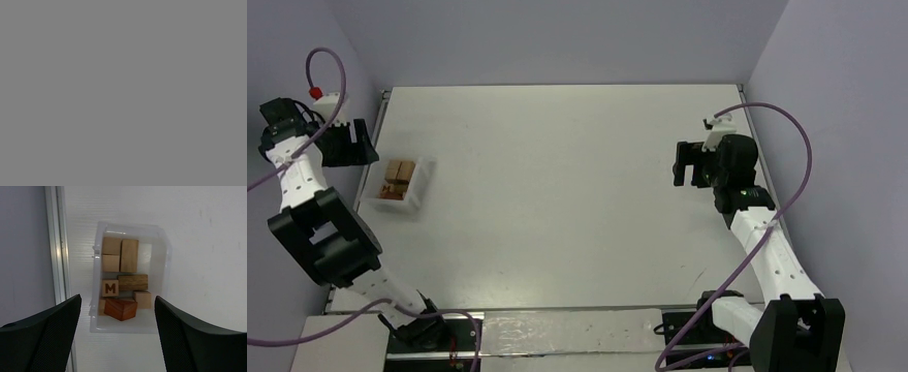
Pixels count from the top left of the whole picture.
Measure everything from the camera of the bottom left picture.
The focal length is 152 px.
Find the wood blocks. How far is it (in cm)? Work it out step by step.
Location: (129, 255)
Edge pixels: (128, 272), (130, 239)
Size in the image = sqrt((130 - 128)^2 + (272 - 239)^2) = 33 px
Physical size: about 6.0 cm
Depth = focal length * physical size / size in the image = 152 * 6.0 / 33 = 27.6 cm
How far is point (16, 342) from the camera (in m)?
0.061
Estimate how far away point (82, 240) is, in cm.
29.0
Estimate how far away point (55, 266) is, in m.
0.301
